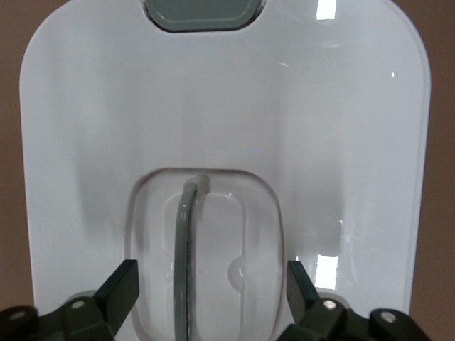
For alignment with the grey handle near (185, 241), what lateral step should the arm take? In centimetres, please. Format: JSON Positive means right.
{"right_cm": -1.5}

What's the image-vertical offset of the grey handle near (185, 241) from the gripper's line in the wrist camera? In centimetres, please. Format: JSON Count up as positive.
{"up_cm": 2.4}

